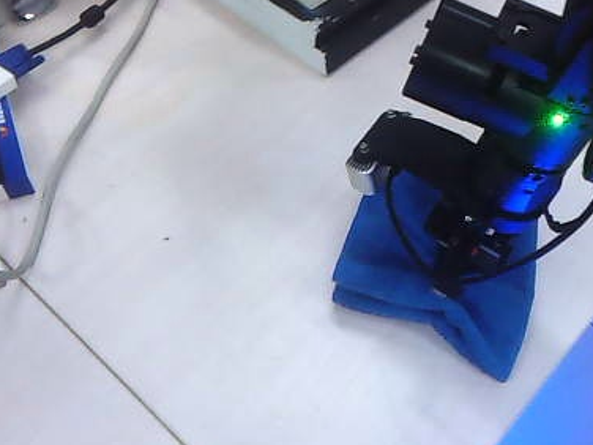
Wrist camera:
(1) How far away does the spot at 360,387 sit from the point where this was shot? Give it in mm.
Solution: about 513 millimeters
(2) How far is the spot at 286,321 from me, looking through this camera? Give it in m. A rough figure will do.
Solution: about 0.54 meters
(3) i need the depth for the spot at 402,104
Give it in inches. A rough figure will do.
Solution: about 26 inches
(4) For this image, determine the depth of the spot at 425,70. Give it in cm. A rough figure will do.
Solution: about 39 centimeters
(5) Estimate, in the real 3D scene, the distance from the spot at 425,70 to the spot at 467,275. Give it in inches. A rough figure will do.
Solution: about 6 inches
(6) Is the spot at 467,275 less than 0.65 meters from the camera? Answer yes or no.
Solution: yes
